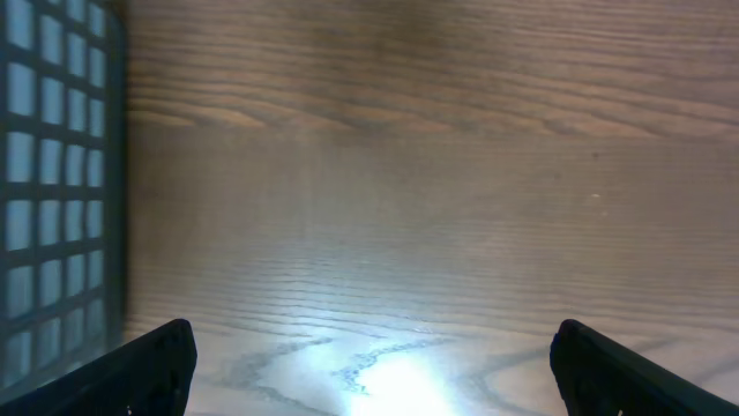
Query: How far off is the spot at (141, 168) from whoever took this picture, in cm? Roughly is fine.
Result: 32 cm.
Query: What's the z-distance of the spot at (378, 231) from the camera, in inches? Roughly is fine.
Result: 13 in.
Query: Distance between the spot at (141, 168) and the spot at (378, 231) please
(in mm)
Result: 211 mm.
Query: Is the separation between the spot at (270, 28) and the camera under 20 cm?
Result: No.
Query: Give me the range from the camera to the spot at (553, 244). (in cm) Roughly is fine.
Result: 33 cm.
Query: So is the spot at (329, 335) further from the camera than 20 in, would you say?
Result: No.
